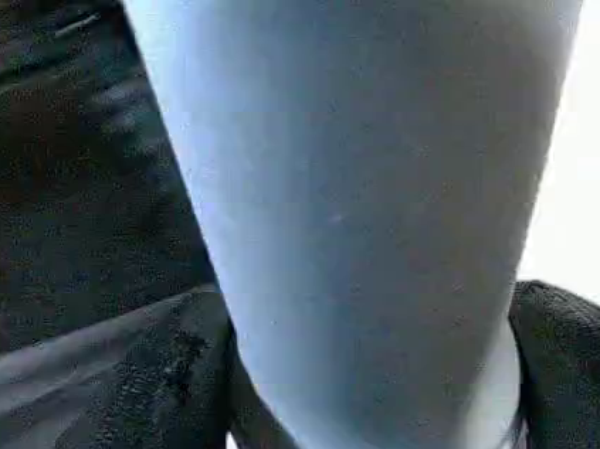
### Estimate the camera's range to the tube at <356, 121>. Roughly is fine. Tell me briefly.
Close to 5 centimeters.

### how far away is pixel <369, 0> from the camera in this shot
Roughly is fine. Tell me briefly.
4 centimeters from the camera.

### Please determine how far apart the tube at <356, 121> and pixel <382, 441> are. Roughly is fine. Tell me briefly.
Somewhere around 5 centimeters.

